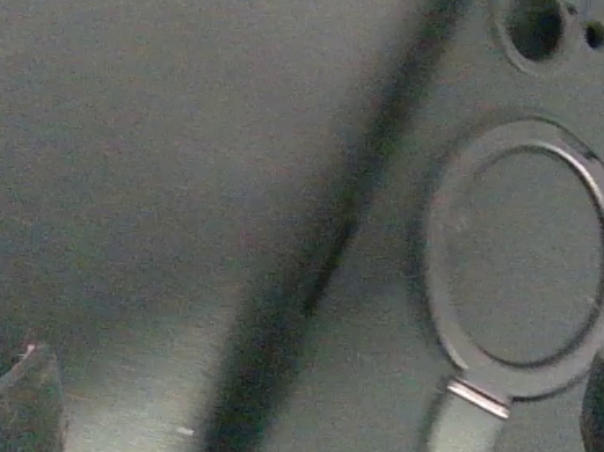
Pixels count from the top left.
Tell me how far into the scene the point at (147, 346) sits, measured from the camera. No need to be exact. ~4 inches
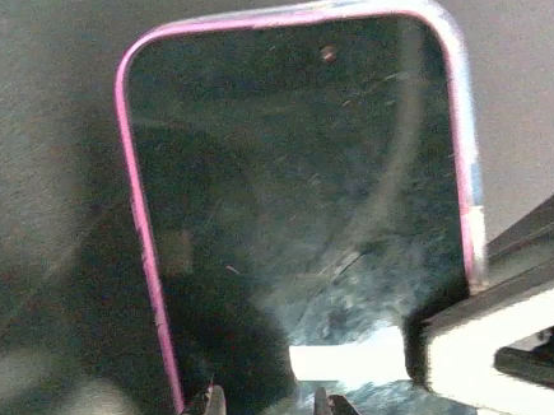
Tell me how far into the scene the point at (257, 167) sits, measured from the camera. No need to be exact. ~4 inches
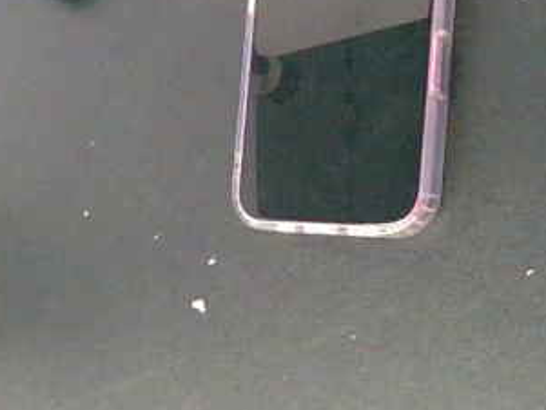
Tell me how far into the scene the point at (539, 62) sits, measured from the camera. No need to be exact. ~8 inches
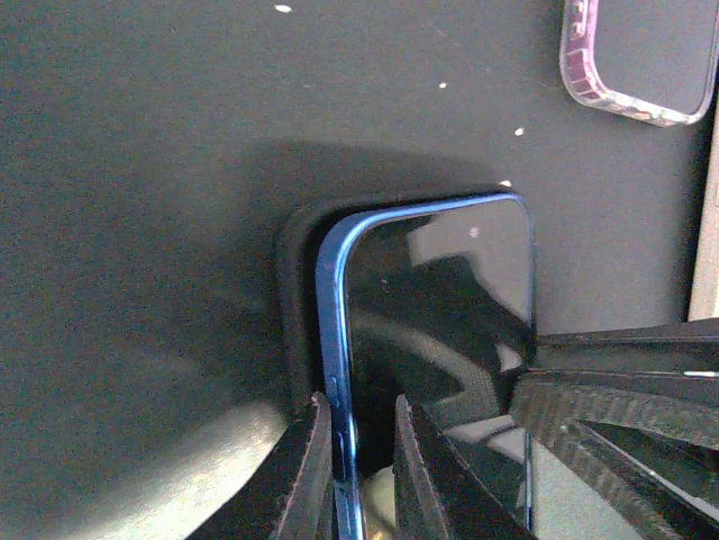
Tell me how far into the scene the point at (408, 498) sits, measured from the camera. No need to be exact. ~3 inches
